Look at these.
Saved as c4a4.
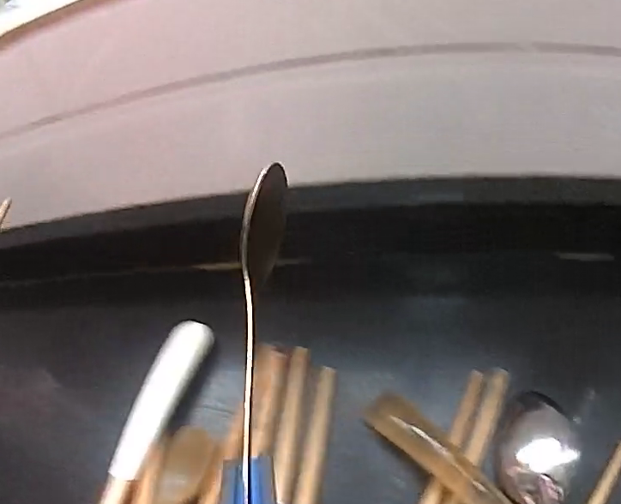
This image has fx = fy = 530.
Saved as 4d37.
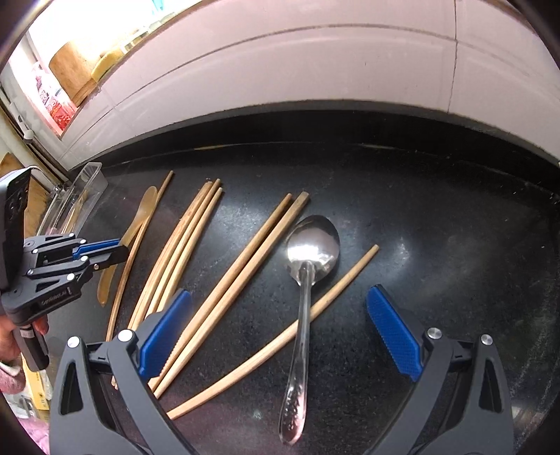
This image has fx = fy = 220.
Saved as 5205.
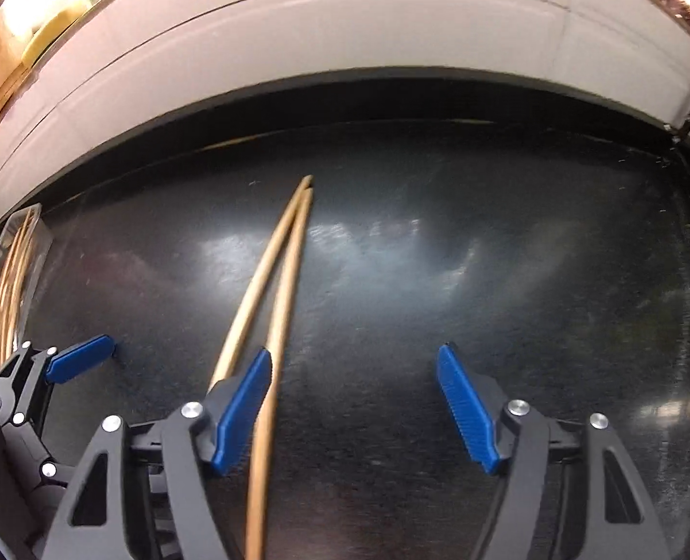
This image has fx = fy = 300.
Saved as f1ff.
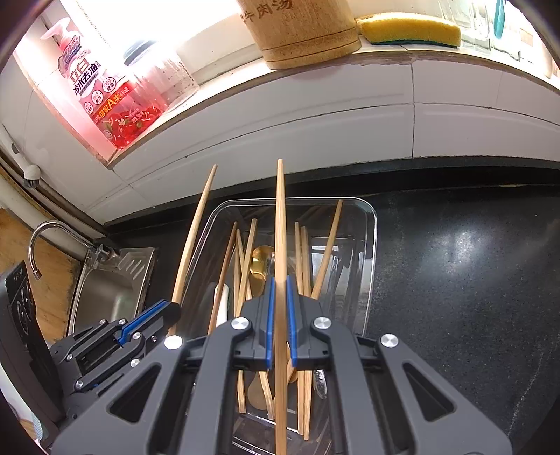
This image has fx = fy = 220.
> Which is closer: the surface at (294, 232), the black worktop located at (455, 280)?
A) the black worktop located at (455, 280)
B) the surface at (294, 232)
A
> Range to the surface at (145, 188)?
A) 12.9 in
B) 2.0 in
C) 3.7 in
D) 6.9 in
A
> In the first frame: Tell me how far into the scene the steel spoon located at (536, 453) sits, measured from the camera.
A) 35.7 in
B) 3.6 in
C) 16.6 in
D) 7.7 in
D
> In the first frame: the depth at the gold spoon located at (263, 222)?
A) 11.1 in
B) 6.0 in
B
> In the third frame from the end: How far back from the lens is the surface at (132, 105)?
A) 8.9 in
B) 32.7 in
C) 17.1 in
A
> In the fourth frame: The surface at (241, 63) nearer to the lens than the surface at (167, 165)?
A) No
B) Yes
B
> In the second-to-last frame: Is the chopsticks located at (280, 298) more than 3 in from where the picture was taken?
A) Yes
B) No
A
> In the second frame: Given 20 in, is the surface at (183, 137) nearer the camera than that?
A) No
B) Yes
B
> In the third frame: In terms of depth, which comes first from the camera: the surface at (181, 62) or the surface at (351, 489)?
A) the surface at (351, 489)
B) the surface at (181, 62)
A
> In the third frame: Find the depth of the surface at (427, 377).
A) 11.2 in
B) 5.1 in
B
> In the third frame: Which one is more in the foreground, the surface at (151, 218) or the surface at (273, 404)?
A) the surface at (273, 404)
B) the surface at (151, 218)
A
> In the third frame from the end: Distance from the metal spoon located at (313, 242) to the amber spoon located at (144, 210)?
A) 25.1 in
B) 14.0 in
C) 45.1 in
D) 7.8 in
D
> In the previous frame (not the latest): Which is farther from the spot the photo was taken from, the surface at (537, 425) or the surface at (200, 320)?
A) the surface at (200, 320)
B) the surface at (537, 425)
A
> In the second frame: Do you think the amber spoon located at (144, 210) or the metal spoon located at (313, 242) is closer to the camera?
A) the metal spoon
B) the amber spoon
A
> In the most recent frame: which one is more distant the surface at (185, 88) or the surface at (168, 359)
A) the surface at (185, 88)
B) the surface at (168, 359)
A
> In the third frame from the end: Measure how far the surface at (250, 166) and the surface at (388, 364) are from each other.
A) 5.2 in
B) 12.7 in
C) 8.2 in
C
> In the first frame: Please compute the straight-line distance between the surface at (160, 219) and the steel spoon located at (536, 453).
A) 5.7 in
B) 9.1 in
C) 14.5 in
B
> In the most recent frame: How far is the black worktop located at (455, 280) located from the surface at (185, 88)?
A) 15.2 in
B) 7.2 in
A
